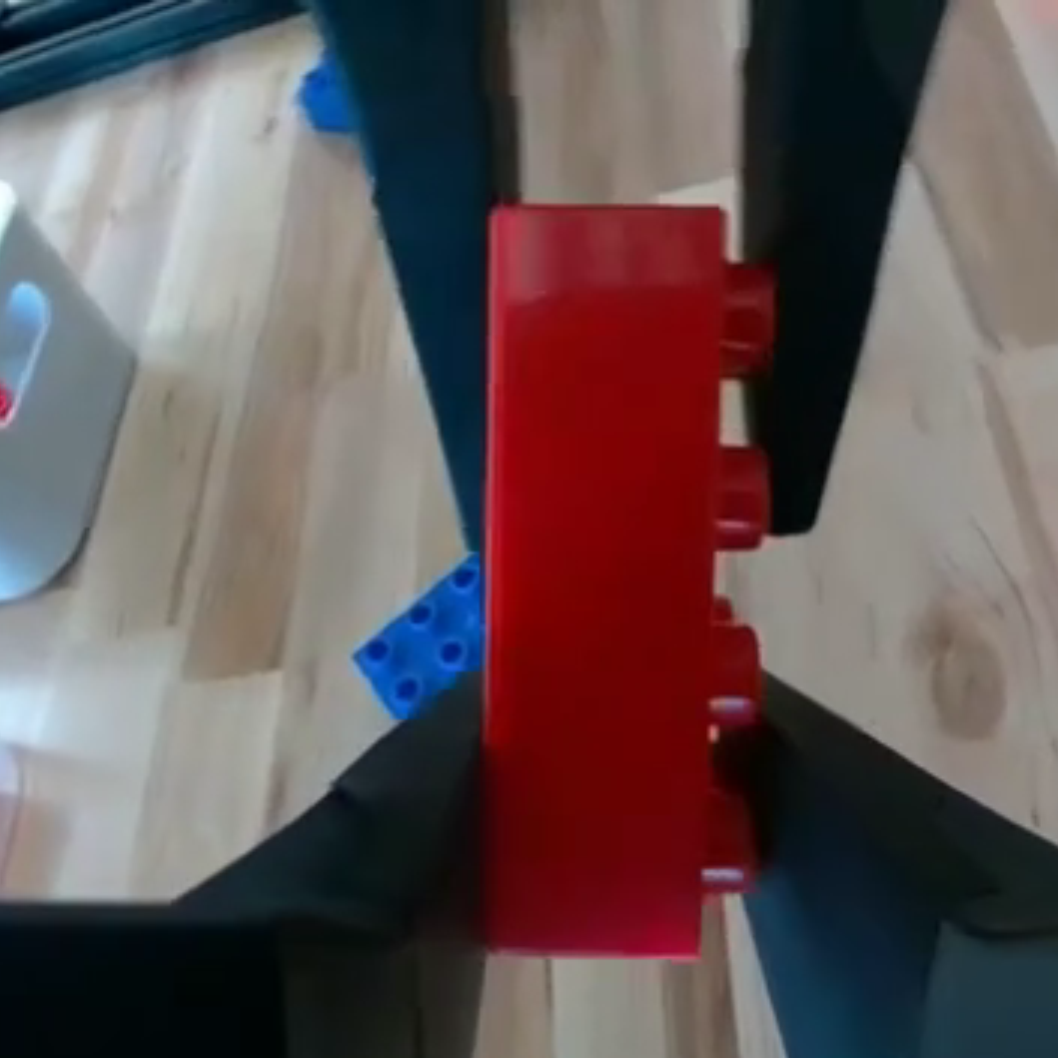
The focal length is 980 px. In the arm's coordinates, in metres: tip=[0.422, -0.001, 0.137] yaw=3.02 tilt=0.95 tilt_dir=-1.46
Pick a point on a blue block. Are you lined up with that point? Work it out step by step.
Blue block: pixel (424, 645)
Spot straight below the gripper: (623, 717)
Offset right in the image: about -0.083 m
Offset up in the image: about 0.081 m
Image right, in the arm's axes = (cos(yaw), sin(yaw)) = (cos(3.02), sin(3.02)) = (-0.993, 0.121)
Image up, in the arm's axes = (-sin(yaw), cos(yaw)) = (-0.121, -0.993)
Move = offset right * image right + offset up * image up = -0.083 * (-0.993, 0.121) + 0.081 * (-0.121, -0.993) = (0.073, -0.090) m
Goal = tip + move = (0.422, -0.001) + (0.073, -0.090) = (0.495, -0.091) m
Distance to move = sqrt(0.073^2 + (-0.090)^2) = 0.116 m
Lined up (within 0.02 m)? 0.116 >= 0.02, so no
